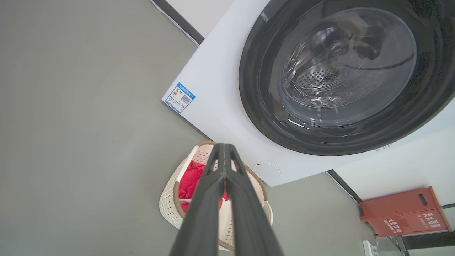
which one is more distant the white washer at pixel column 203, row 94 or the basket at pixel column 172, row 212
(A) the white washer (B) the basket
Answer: A
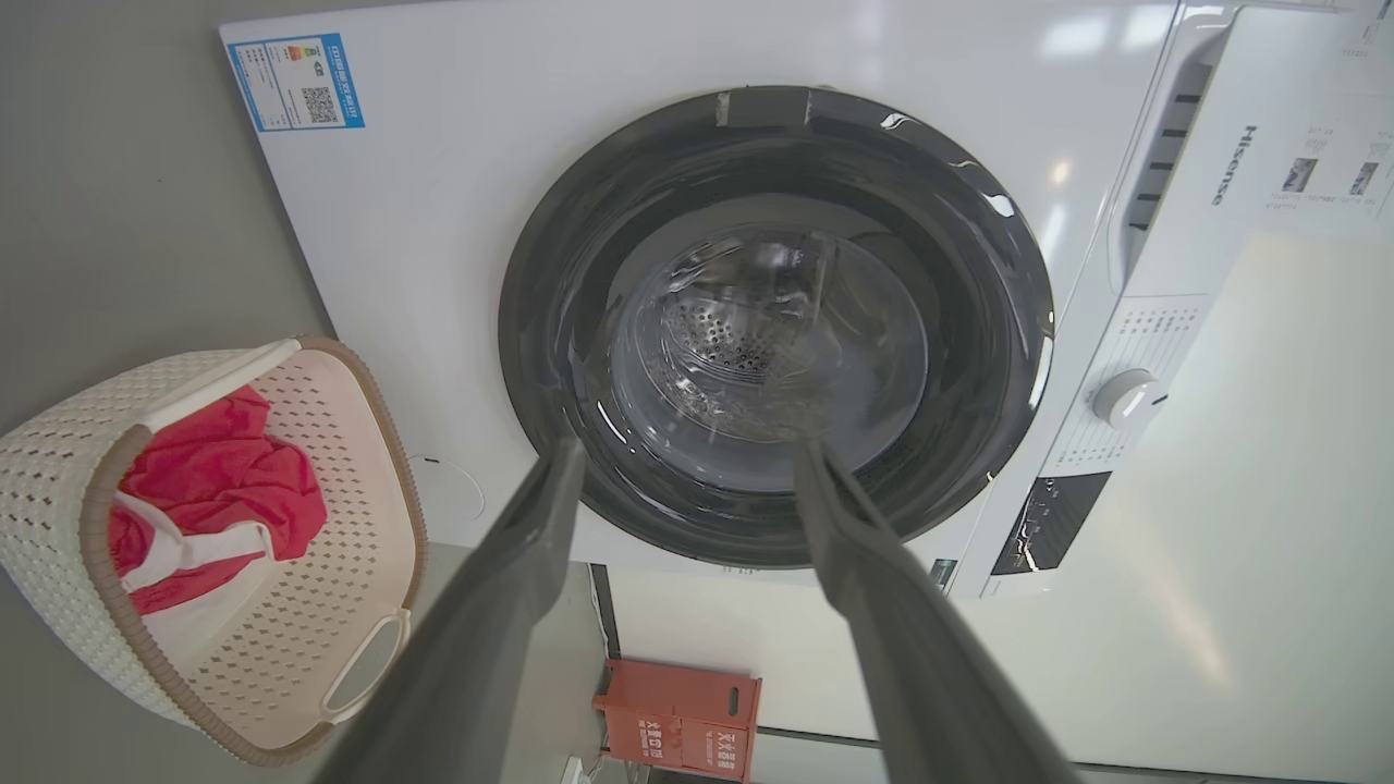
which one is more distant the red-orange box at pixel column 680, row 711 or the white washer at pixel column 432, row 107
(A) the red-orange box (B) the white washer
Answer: A
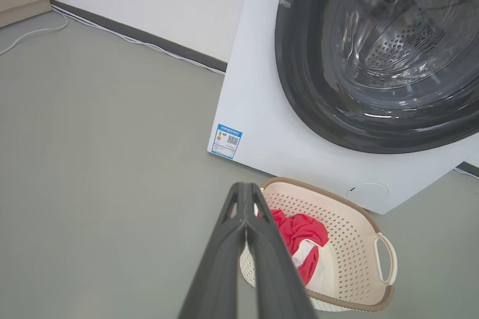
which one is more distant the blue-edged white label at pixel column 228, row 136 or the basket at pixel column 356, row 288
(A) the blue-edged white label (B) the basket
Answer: A
